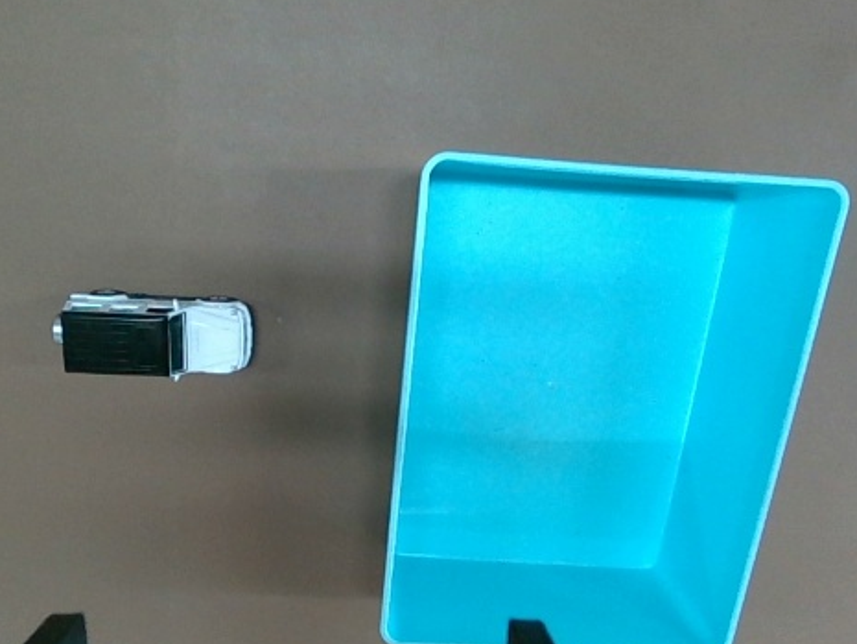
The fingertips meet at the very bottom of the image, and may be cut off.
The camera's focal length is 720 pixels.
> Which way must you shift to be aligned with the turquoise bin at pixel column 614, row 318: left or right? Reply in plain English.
In this image, the turquoise bin at pixel column 614, row 318 sits on the gripper's right.
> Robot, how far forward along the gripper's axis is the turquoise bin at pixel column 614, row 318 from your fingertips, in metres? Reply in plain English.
For the fingertips to be even with the turquoise bin at pixel column 614, row 318, the arm must advance 0.360 m.
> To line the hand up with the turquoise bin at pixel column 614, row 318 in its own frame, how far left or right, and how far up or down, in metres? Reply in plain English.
The sideways and vertical offset from the gripper's axis to the turquoise bin at pixel column 614, row 318 is 0.205 m right and 0.061 m up.
